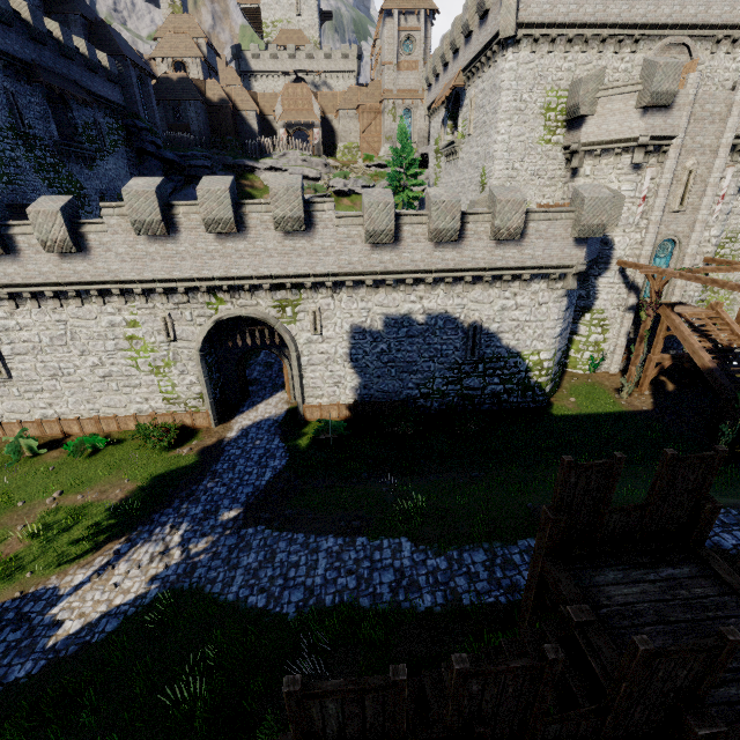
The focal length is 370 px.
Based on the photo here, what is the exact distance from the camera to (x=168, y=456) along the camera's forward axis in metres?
18.7

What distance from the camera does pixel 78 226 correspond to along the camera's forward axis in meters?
16.2

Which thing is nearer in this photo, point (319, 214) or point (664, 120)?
point (319, 214)

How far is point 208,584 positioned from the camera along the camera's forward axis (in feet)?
40.0

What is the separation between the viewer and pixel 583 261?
18.5m

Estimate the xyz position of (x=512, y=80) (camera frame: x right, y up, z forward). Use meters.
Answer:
(8.43, 17.10, 21.84)

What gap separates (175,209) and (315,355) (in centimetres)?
913

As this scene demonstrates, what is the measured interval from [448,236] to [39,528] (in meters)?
20.9

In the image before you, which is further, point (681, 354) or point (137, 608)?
point (681, 354)

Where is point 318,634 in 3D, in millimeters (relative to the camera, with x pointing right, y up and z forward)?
(-1353, -6945, 9727)

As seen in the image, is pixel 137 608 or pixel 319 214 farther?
pixel 319 214

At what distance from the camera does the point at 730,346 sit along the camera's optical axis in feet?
66.1

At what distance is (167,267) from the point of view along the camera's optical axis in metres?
17.1

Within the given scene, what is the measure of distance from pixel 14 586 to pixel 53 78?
32.7 m

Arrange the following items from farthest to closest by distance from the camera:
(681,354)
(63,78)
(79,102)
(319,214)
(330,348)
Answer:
(79,102) > (63,78) > (681,354) > (330,348) > (319,214)

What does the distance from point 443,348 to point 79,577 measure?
1798 centimetres

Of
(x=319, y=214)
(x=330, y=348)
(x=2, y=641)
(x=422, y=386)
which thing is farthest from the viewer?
(x=422, y=386)

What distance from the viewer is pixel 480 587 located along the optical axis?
33.6 feet

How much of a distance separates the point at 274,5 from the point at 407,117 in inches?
1508

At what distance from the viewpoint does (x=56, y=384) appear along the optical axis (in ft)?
64.0

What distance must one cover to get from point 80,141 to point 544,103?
3456 centimetres

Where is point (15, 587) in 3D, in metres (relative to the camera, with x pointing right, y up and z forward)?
(-11.80, -7.26, 12.32)

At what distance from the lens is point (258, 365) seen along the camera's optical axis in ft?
92.1
